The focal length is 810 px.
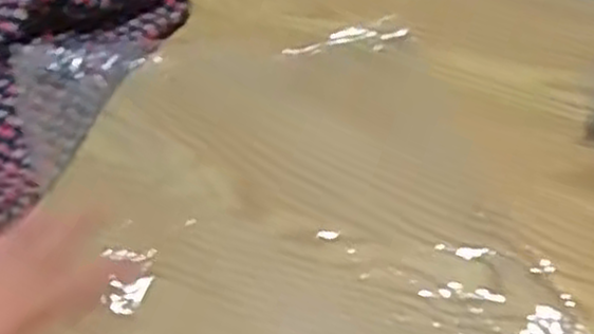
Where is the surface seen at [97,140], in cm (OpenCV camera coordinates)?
(-13.8, -1.8, 56.4)

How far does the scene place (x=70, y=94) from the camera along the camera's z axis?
0.574 meters

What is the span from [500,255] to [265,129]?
7.30 inches

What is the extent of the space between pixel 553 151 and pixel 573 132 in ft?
0.077

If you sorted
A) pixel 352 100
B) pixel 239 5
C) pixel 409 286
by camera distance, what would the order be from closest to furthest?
1. pixel 409 286
2. pixel 352 100
3. pixel 239 5

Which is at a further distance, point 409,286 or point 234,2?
point 234,2

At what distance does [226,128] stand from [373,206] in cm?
12.3

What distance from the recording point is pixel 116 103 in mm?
585

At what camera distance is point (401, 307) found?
0.449 m

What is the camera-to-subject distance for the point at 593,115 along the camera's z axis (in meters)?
0.558

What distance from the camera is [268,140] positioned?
1.834ft

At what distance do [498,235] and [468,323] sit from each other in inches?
2.77

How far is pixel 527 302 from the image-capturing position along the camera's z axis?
0.452 meters

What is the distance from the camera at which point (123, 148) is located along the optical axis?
0.556 meters

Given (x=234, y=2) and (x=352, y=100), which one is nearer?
(x=352, y=100)

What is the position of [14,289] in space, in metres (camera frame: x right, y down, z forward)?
(-0.115, 0.050, 0.330)

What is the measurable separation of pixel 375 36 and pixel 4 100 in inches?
10.80

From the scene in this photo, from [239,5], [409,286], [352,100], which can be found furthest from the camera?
[239,5]

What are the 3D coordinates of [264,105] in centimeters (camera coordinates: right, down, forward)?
(-2.3, -4.4, 58.2)

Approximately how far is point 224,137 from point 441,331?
0.685 feet

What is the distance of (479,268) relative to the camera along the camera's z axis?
46.8 centimetres

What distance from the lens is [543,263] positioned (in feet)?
1.516
